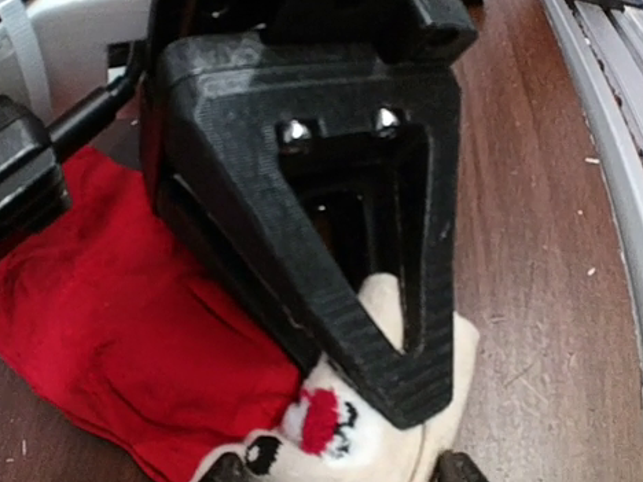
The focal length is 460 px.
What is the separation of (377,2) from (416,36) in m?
0.011

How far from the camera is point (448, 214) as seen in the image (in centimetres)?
9.7

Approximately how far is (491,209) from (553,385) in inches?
2.59

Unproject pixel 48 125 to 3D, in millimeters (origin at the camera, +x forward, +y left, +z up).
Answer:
(85, 59, 24)

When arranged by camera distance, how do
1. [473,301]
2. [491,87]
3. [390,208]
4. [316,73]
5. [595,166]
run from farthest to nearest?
[491,87], [595,166], [473,301], [390,208], [316,73]

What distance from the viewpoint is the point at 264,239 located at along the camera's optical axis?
0.259 feet

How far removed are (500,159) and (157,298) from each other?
0.439 ft

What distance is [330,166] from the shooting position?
9.5 centimetres

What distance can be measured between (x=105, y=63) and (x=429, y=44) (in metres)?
0.070

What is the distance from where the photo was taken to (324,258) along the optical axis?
8.3 centimetres

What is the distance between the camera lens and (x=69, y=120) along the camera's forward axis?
0.283 feet

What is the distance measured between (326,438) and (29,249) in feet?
0.405

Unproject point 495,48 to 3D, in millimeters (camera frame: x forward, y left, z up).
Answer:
(221, -92, 103)

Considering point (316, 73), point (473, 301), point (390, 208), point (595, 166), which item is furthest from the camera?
point (595, 166)

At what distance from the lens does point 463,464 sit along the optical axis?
82mm

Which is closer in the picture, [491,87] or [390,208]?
[390,208]

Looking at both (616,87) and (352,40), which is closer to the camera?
(352,40)

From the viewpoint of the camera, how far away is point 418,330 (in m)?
0.093

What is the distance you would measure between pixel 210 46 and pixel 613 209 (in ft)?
0.506

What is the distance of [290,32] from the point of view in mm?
79

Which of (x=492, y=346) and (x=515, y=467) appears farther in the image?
(x=492, y=346)

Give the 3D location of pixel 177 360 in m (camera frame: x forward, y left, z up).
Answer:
(0.119, 0.039, -0.032)

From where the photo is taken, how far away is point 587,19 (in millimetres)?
248
